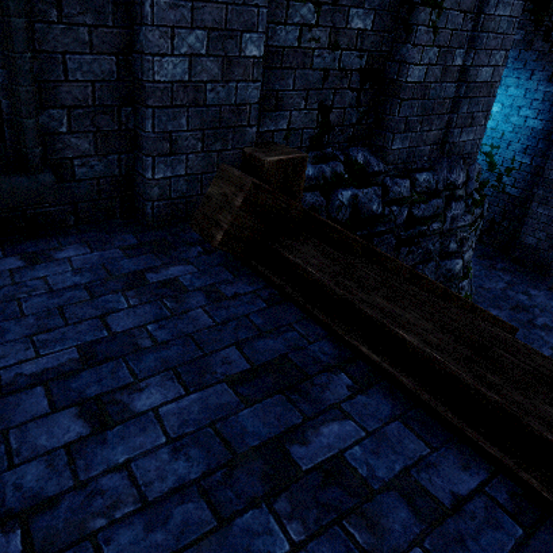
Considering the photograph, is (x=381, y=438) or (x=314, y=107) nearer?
(x=381, y=438)

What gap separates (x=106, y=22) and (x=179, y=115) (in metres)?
0.82

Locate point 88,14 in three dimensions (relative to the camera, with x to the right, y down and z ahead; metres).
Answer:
(-1.29, -1.81, 2.62)

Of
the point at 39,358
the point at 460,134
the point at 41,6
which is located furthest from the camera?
the point at 460,134

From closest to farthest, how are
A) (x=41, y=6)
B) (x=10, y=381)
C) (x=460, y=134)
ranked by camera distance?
(x=10, y=381) < (x=41, y=6) < (x=460, y=134)

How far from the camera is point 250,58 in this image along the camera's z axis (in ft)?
10.7

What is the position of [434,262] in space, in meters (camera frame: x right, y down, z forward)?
(2.01, -0.23, 5.95)

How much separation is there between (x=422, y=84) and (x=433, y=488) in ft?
13.8

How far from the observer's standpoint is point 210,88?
125 inches

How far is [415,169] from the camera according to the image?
536 cm

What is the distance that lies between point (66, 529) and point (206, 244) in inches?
84.3

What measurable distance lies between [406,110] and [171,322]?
371cm

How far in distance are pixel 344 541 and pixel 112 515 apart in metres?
0.79

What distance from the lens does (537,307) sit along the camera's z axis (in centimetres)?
920

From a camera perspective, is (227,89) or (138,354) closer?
(138,354)

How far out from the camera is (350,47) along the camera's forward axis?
423cm

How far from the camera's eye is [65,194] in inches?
124

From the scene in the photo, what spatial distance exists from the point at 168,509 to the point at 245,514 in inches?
10.7

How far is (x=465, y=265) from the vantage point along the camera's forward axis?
6646 millimetres

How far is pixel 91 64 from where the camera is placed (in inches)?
110

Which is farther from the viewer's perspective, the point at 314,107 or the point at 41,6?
the point at 314,107

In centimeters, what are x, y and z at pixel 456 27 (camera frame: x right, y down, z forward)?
(193, -272, 463)

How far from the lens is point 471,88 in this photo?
533 centimetres
